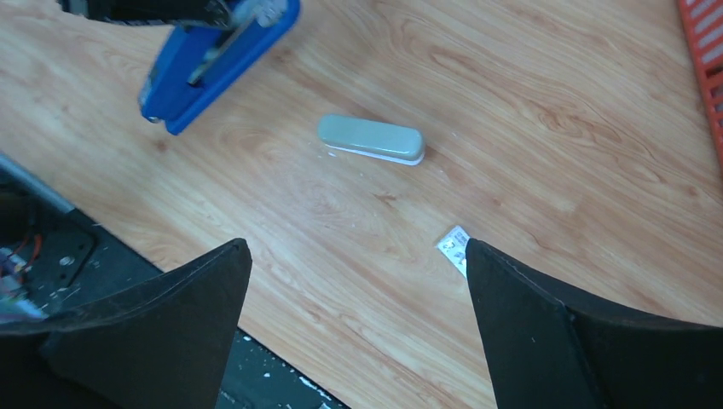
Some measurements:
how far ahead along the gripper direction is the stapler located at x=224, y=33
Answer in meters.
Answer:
approx. 0.185 m
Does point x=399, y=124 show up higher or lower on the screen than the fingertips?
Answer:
higher
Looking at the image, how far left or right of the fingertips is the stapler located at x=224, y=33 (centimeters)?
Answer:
9.3 cm left
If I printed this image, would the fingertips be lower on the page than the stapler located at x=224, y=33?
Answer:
yes
